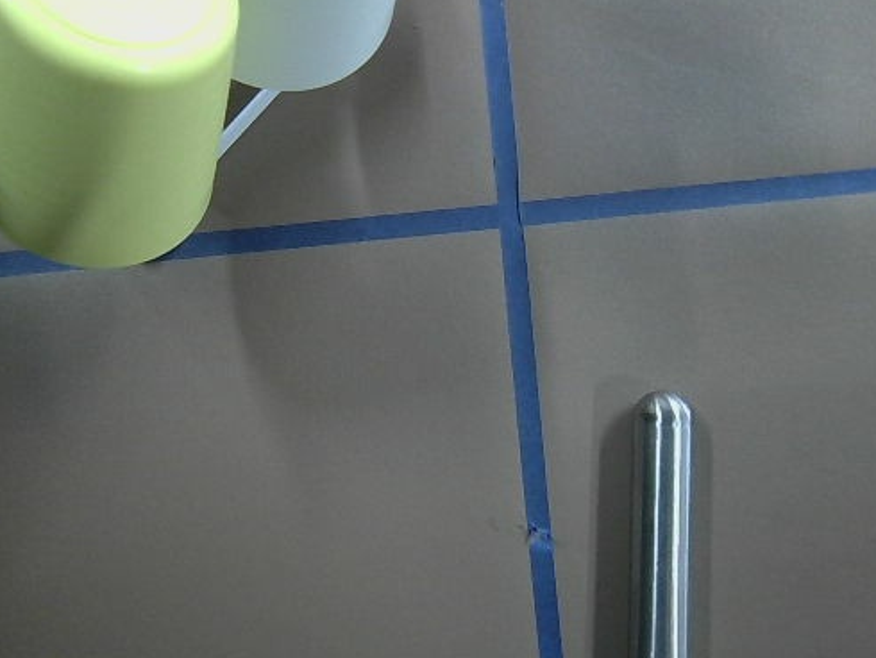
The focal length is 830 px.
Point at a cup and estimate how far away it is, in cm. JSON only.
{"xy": [93, 83], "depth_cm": 18.5}
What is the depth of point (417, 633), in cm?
34.9
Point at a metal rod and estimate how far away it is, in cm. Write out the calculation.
Pixel: (660, 503)
Edges: (634, 605), (687, 606)
Size in pixels = sqrt((687 - 634)^2 + (606 - 605)^2) = 53 px
Physical size: about 2.1 cm
Depth = focal length * physical size / size in pixels = 830 * 2.1 / 53 = 32.9 cm
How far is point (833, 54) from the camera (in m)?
0.339
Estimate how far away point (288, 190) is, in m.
0.337
